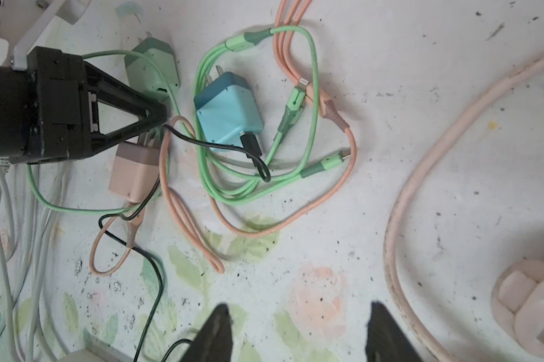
**gripper needs to avoid the blue plug at 230,114 — move left or right?**
Right

**Which way does the blue plug at 230,114 have to go in the picture to reach the pink corded plug at 542,310? Up or down?**
Down

**Is the blue plug at 230,114 on the right-hand or left-hand side of the pink corded plug at 542,310 in this picture?**
Left

**Does the pink corded plug at 542,310 lie closer to the camera than the blue plug at 230,114, or farther from it?**
Closer

